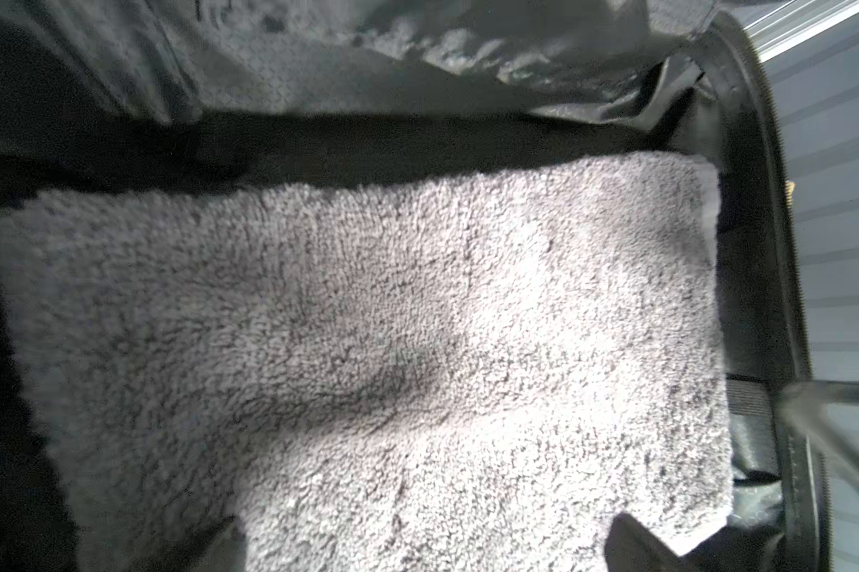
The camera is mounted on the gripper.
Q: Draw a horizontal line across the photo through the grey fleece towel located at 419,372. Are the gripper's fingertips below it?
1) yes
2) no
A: 1
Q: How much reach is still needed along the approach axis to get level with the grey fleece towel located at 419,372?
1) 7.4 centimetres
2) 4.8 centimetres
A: 2
